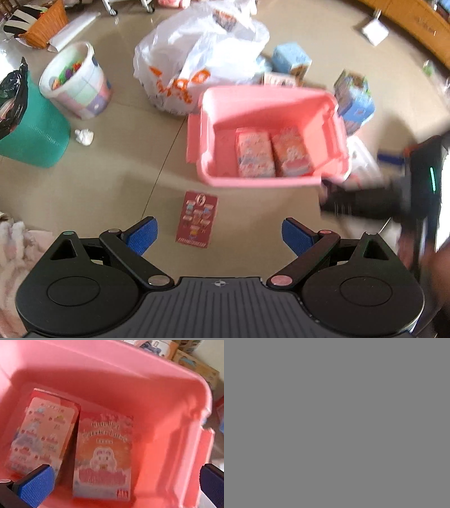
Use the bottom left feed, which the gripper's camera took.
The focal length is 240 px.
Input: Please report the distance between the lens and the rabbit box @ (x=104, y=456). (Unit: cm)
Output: 28.3 cm
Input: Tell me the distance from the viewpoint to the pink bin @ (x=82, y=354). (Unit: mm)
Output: 273 mm
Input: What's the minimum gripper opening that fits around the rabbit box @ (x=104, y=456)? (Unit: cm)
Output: 6.8 cm
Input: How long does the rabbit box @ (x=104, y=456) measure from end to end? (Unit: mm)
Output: 111 mm
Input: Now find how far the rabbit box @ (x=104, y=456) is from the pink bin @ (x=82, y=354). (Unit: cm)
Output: 12.4 cm
